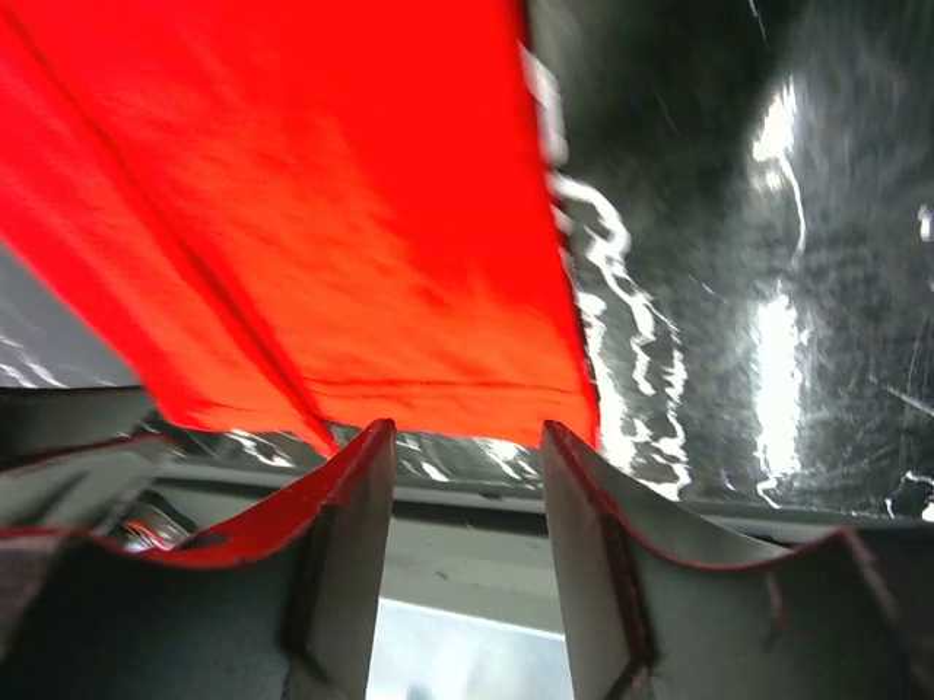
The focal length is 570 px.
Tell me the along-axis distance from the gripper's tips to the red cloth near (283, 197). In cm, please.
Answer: 6.7
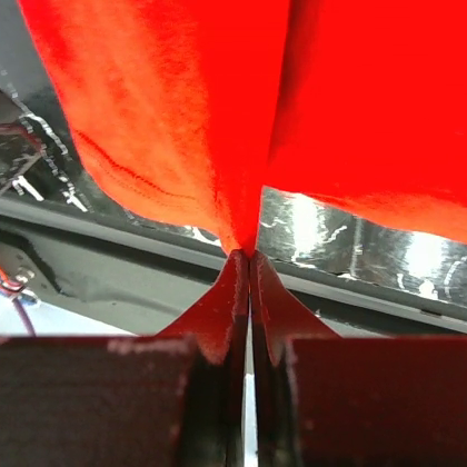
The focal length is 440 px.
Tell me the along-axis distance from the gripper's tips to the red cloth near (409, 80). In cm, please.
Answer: 2.2
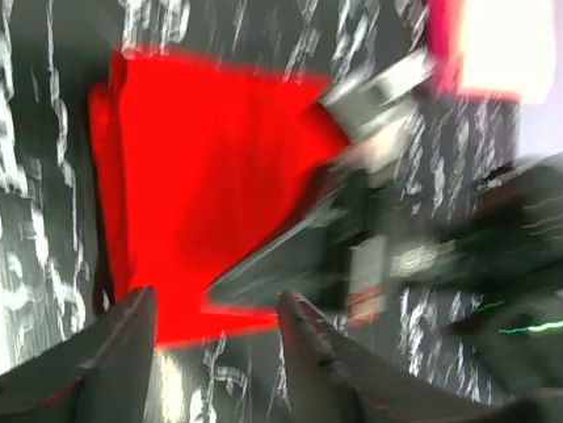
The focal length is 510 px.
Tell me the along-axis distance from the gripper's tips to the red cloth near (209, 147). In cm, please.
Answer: 21.9
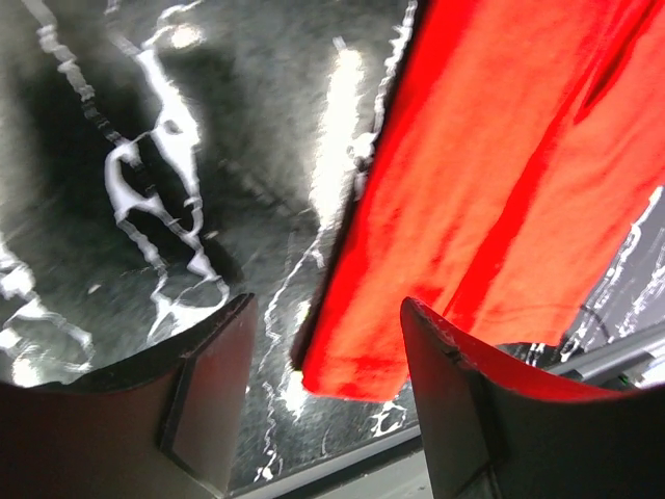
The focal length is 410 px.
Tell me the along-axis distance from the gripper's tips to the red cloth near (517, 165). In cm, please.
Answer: 7.8
